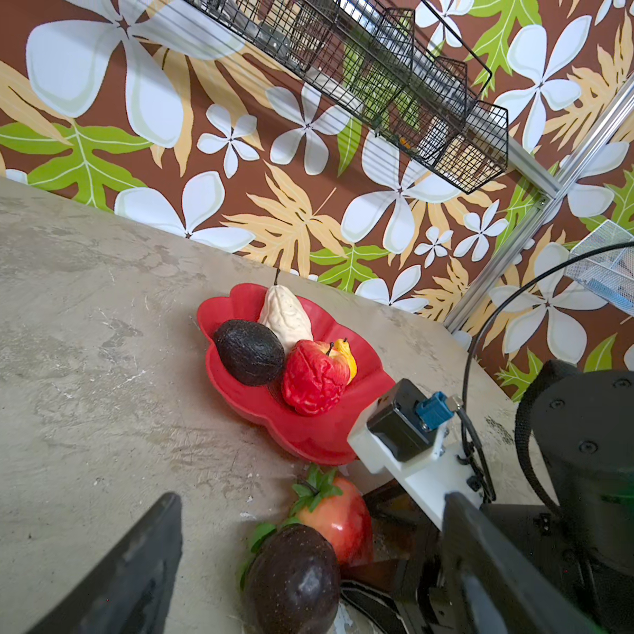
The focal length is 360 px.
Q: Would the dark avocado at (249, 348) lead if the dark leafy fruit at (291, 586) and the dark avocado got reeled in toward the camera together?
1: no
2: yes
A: 1: no
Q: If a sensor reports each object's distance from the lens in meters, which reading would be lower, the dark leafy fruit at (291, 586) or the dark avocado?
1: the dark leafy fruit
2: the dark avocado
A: 1: the dark leafy fruit
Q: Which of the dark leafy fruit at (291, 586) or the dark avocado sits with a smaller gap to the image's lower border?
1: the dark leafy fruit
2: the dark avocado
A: 1: the dark leafy fruit
